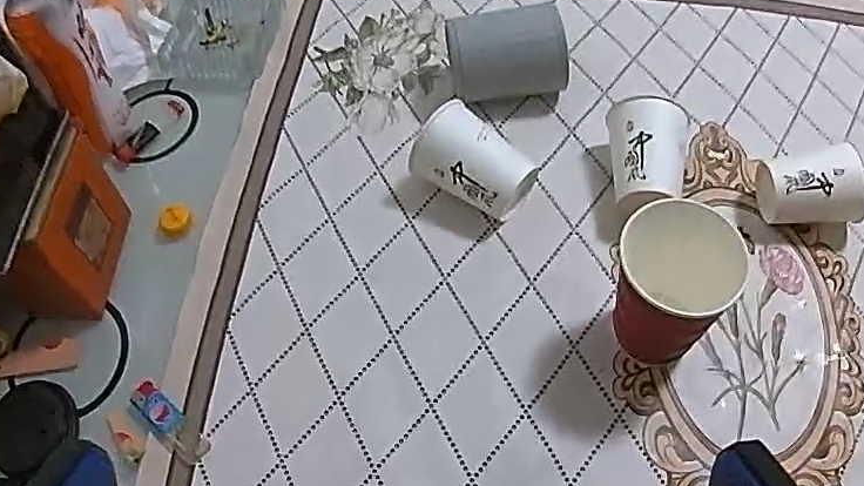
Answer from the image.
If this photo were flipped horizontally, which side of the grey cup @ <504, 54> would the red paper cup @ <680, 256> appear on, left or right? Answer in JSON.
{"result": "left"}
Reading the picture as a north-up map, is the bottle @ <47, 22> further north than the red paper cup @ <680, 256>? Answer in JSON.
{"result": "yes"}
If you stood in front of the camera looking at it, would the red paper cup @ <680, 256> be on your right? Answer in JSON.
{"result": "no"}
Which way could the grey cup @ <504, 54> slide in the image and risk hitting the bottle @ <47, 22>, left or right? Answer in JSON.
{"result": "left"}
